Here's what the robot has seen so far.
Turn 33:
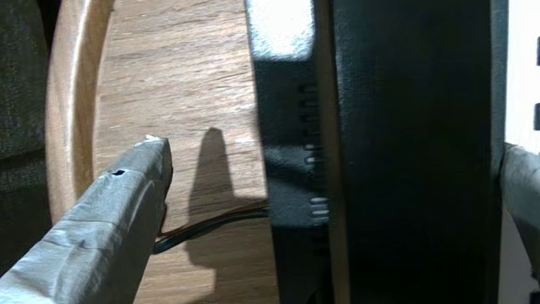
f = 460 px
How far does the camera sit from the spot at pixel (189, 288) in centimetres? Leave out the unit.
19.6
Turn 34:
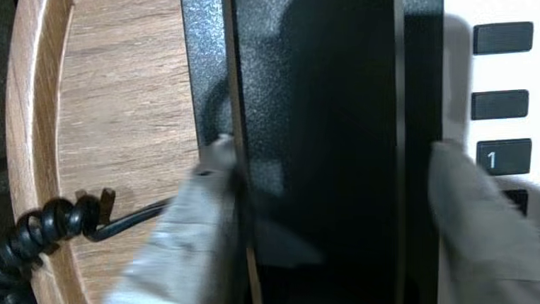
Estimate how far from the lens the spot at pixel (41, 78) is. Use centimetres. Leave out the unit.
18.4
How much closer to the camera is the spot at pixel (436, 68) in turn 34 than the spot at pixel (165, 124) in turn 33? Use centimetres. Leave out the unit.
4.3
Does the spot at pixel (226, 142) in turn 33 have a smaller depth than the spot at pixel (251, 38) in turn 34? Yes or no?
no
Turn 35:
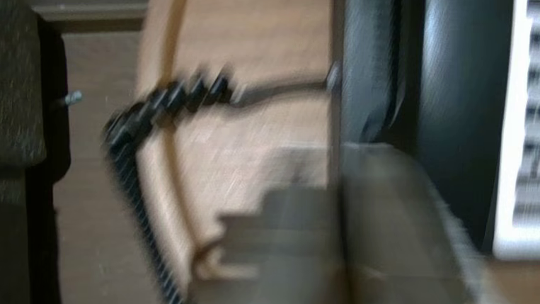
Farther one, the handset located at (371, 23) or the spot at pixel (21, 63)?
spot at pixel (21, 63)
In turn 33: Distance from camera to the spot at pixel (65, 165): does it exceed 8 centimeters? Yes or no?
yes
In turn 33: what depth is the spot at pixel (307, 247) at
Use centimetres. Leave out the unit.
12.6
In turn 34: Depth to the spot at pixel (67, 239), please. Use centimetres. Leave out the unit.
19.4
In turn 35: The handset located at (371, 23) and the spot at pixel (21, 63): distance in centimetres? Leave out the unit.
60.1
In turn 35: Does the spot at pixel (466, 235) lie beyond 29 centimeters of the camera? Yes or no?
no
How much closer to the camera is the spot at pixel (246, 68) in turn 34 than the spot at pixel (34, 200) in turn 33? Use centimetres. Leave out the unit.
52.4
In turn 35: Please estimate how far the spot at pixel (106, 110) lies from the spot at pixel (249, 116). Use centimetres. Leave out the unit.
66.0
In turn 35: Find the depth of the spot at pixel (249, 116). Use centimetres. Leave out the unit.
23.3
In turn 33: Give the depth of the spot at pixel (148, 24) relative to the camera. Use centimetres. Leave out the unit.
18.4
